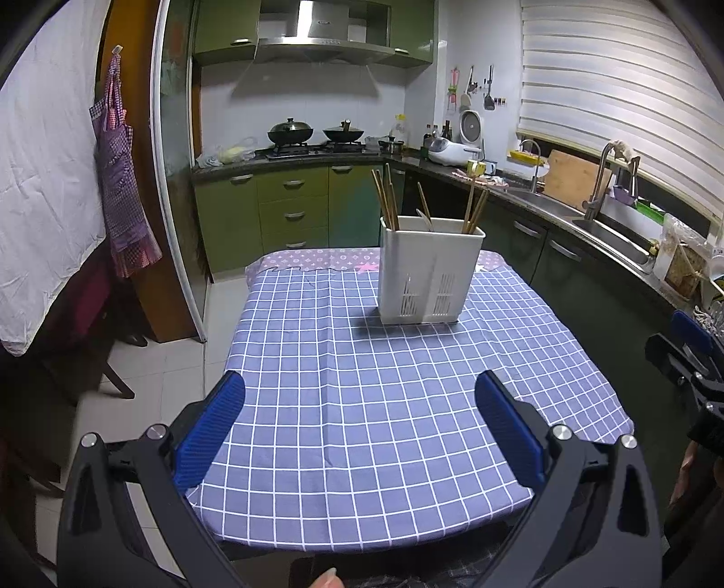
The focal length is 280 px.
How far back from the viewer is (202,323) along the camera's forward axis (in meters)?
1.383

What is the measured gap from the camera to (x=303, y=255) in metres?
0.625

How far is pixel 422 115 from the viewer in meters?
1.898

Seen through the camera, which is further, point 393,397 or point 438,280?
point 438,280

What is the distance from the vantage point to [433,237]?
0.348 meters

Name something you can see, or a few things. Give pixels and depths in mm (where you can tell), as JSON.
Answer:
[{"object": "white utensil holder", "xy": [427, 283], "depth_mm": 394}, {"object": "counter", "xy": [362, 452], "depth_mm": 263}, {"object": "purple apron", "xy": [120, 177]}]

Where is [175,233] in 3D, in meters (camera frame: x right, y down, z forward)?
(-0.802, -0.278, 1.012)

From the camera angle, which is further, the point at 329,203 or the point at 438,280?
the point at 329,203

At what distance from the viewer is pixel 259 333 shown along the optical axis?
408mm

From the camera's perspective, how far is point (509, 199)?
946 millimetres

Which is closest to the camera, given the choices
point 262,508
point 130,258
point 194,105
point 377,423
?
point 262,508

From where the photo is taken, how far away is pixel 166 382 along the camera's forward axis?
3.576 ft

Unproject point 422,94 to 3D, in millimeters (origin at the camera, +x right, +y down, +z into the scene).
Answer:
(530, -1679, 1817)

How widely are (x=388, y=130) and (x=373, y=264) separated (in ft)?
6.974

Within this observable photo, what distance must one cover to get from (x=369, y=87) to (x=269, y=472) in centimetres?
256.8

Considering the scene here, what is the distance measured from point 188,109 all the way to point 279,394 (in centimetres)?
188.2

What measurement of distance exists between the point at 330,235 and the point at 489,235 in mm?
1174

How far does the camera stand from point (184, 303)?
1237 millimetres
